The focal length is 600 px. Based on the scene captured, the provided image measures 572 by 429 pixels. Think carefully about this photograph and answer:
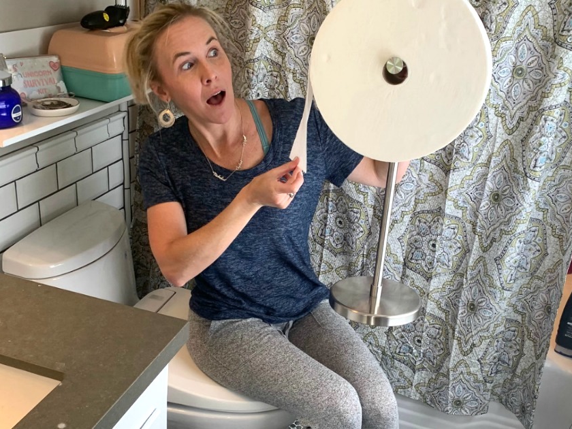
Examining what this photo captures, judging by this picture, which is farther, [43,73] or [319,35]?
[43,73]

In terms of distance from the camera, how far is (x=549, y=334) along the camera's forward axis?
1537mm

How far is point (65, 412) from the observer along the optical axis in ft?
2.59

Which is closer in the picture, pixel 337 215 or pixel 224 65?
pixel 224 65

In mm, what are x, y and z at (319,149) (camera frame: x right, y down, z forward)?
(74, -142, 1314)

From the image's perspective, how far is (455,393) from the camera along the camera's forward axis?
166 cm

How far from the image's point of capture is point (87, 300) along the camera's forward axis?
102cm

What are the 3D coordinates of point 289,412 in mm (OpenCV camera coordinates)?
(7, 418, 1269)

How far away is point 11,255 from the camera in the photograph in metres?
1.30

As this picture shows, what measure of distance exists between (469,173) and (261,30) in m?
0.63

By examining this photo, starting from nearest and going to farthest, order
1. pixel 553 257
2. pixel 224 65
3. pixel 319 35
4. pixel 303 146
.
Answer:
pixel 319 35 < pixel 303 146 < pixel 224 65 < pixel 553 257

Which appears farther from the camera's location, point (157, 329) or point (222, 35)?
point (222, 35)

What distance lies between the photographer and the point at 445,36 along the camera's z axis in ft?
2.26

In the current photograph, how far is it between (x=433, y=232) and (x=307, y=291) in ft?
1.27

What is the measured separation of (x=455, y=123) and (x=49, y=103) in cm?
91

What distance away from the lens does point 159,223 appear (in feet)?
4.03

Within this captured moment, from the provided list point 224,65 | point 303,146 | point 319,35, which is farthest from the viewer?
point 224,65

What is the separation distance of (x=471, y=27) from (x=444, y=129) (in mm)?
120

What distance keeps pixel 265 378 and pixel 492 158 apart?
74 cm

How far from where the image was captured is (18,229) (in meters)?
1.38

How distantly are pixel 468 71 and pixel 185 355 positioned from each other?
94 cm

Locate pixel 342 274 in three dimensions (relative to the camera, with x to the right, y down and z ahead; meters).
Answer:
(0.16, 0.17, 1.69)

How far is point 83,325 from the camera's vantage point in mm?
960
